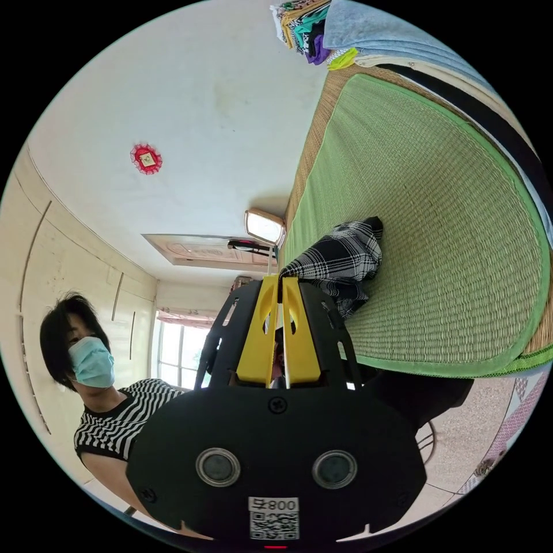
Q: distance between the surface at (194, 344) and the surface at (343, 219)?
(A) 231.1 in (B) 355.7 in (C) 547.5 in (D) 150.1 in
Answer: D
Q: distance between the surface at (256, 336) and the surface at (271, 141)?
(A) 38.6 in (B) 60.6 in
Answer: A
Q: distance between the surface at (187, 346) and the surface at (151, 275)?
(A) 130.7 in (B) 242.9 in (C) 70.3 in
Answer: C
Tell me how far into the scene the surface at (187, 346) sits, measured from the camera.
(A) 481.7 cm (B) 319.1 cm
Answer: B
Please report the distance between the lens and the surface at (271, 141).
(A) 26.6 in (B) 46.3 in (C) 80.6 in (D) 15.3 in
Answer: A
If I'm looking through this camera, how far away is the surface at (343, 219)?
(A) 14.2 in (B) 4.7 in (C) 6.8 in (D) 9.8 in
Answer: A
